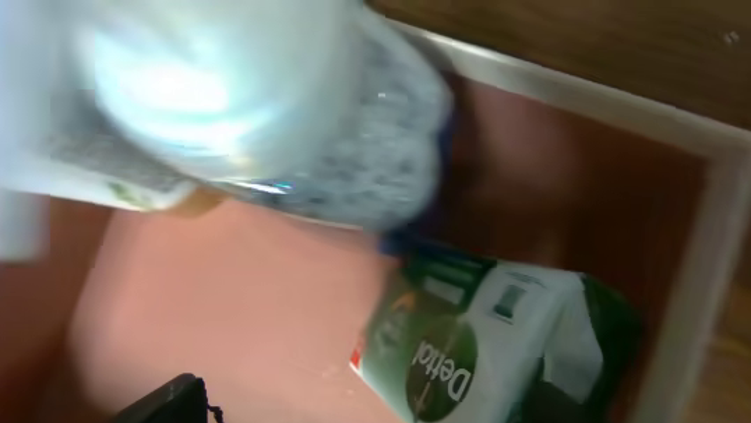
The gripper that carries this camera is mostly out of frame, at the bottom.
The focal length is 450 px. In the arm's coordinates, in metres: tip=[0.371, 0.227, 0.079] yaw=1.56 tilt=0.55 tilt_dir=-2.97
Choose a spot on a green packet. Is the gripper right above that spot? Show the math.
Green packet: at (476, 370)
Going straight down, the gripper lands at: (383, 359)
Gap right in the picture ~ 0.025 m
Gap up in the picture ~ 0.008 m (measured parallel to the ground, though from here the point appears below the landing spot)
Picture right, in the arm's axes = (cos(yaw), sin(yaw)) = (cos(1.56), sin(1.56)) = (0.011, 1.000)
Picture up, in the arm's axes = (-sin(yaw), cos(yaw)) = (-1.000, 0.011)
Move = gap right * picture right + gap up * picture up = 0.025 * (0.011, 1.000) + 0.008 * (-1.000, 0.011) = (-0.008, 0.025) m
Target = tip + move = (0.371, 0.227) + (-0.008, 0.025) = (0.363, 0.252) m
Length of the move = sqrt((-0.008)**2 + 0.025**2) = 0.026 m
Lined up (within 0.02 m)? 0.026 >= 0.02, so no
